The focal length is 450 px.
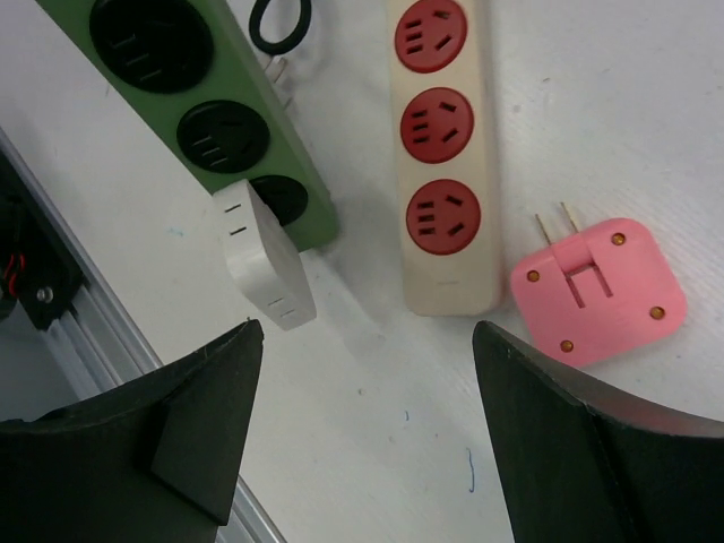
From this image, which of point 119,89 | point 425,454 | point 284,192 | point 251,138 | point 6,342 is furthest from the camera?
point 6,342

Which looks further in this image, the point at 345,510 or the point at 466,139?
the point at 345,510

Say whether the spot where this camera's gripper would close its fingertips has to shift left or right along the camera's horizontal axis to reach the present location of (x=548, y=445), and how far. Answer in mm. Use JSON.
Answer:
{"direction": "right", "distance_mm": 37}

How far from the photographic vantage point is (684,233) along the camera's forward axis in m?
0.198

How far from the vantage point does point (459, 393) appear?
9.50 inches

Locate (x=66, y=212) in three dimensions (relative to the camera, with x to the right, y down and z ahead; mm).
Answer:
(-267, -58, 386)

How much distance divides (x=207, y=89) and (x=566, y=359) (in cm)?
18.7

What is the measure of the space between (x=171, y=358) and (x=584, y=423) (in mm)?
322

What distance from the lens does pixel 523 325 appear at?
227 mm

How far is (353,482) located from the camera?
26.9 centimetres

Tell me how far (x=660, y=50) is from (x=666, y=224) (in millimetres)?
80

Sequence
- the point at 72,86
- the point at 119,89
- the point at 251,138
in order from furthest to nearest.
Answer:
1. the point at 72,86
2. the point at 251,138
3. the point at 119,89

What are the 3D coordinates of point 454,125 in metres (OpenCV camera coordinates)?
(0.039, -0.072, 0.209)

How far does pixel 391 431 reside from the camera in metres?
0.258

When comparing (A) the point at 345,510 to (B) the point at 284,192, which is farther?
(A) the point at 345,510

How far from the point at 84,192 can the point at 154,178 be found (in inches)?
3.41

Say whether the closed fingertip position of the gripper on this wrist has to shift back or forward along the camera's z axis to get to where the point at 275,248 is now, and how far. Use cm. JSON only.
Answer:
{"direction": "forward", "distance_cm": 3.9}

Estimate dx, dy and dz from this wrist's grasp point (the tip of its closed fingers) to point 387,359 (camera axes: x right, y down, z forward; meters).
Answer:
(0.011, 0.029, 0.110)

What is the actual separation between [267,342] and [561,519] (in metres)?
0.237

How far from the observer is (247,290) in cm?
17.5

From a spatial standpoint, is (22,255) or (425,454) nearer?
(425,454)

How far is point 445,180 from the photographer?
0.695ft

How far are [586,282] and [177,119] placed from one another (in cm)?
18.3

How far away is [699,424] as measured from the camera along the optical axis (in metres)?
0.066

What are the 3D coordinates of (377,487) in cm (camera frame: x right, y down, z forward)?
(0.4, 12.4, 26.3)

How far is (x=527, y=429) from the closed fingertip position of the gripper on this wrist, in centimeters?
6.4

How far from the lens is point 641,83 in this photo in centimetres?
20.4
